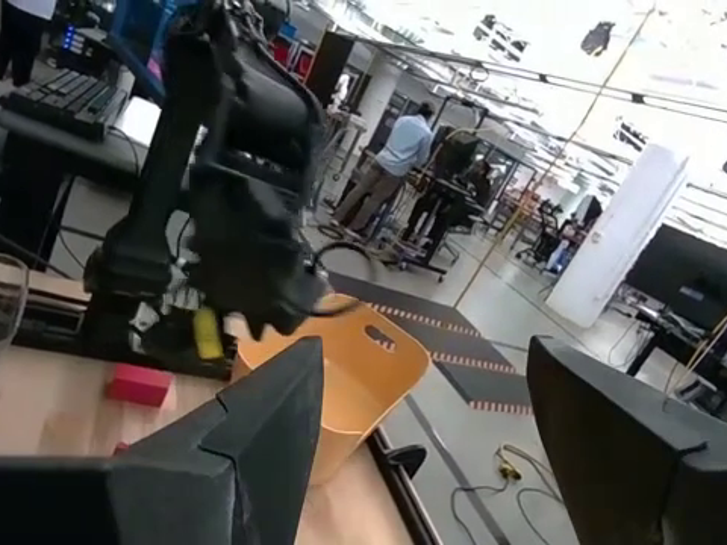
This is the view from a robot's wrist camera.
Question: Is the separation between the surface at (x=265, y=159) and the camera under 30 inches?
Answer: yes

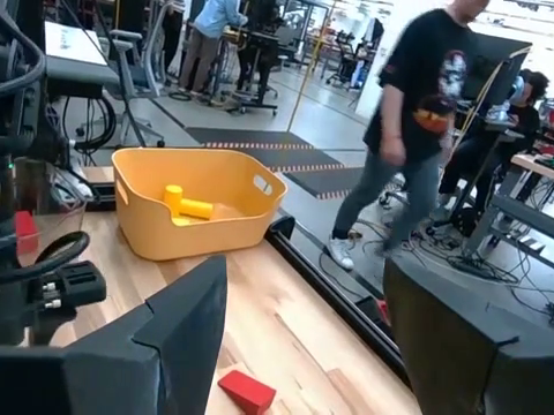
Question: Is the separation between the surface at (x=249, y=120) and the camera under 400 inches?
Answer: yes

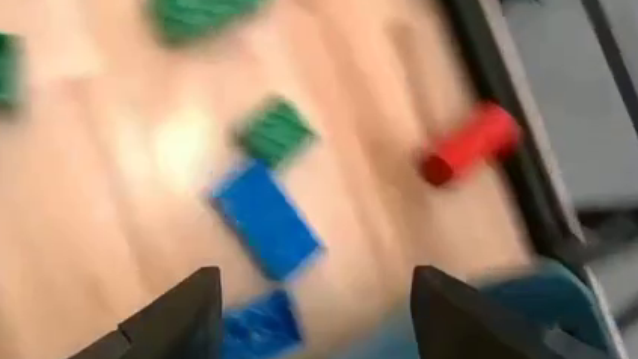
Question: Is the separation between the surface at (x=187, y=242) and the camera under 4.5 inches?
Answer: no

